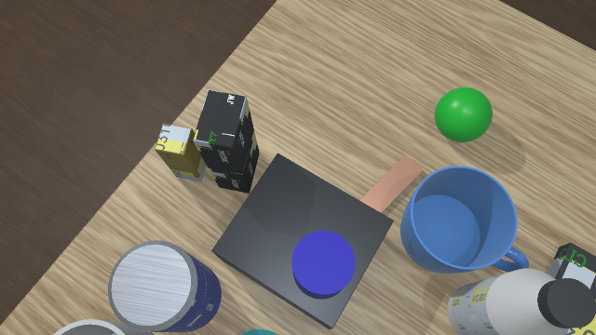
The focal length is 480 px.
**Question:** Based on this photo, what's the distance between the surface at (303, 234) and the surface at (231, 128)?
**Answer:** 0.11 meters

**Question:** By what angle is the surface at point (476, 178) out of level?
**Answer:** 88°

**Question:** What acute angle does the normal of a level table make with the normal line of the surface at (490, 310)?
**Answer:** 90°

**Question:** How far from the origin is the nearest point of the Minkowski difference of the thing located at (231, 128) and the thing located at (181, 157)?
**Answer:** 0.02 meters

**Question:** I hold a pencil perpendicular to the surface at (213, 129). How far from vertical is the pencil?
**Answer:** 0°

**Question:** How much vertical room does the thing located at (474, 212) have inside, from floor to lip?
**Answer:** 0.07 meters

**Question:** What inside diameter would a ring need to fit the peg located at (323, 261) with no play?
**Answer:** 0.05 meters

